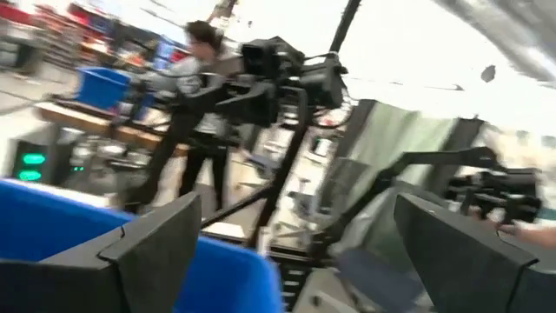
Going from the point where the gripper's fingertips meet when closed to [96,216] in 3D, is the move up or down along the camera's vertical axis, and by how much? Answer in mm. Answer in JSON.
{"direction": "down", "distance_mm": 77}

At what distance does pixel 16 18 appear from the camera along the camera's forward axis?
4138mm

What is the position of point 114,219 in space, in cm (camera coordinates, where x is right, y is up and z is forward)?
(-28.1, -10.3, 47.5)

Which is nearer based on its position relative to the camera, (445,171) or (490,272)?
(490,272)

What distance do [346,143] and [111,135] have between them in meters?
2.471

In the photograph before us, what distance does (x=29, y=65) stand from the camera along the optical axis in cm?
425.0

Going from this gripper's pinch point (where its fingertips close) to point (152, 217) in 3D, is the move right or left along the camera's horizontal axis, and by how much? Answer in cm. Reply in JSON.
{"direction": "left", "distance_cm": 4.7}

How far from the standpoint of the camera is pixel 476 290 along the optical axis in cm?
6.9

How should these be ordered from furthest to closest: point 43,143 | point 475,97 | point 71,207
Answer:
point 475,97, point 43,143, point 71,207

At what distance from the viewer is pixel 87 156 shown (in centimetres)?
232.3

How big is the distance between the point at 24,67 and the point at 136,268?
579.9cm

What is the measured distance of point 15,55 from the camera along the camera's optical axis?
4.139m

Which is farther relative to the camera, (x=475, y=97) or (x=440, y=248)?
(x=475, y=97)

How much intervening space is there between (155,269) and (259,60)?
38.4 cm

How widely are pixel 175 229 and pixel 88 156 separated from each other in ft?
8.993

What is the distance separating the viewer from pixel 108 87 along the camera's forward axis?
5.724 feet

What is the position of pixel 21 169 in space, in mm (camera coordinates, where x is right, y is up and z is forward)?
(-1611, -67, 1735)

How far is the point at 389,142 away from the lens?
296.1 cm

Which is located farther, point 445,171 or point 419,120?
point 419,120

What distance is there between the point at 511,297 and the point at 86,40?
584.1 cm

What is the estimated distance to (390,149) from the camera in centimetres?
294.7

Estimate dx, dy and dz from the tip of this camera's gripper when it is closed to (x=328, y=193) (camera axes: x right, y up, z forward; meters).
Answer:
(0.466, -0.312, 2.624)

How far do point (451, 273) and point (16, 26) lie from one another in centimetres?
601.3

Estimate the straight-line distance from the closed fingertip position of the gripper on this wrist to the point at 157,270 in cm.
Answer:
5.6

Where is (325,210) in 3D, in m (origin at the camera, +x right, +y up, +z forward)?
(0.435, -0.492, 2.689)

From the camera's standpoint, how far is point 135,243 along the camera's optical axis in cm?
6.5

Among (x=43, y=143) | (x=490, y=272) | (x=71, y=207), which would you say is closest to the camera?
(x=490, y=272)
